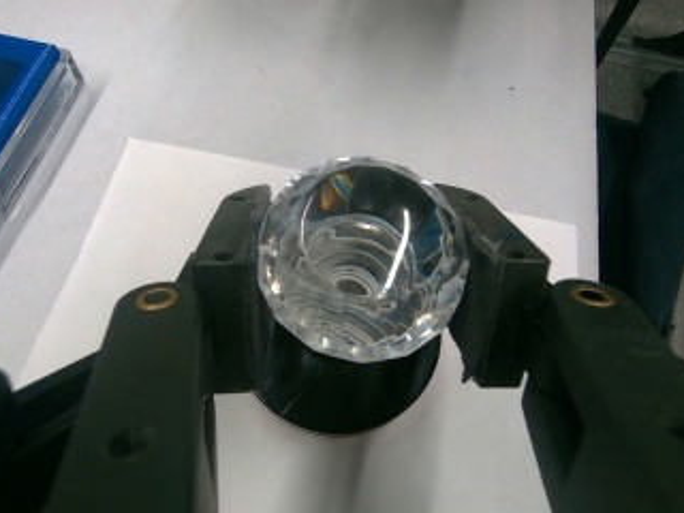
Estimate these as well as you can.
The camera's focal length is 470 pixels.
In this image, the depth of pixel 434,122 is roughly 6.5 inches.
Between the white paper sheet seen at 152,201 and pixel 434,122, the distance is 3.9 inches.
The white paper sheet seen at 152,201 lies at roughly 5.7 inches from the camera.
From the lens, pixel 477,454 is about 4.9 inches away.
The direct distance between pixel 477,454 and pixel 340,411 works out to 1.7 inches.
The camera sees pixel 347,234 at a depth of 3.4 inches.
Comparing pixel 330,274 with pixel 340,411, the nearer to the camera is pixel 330,274.
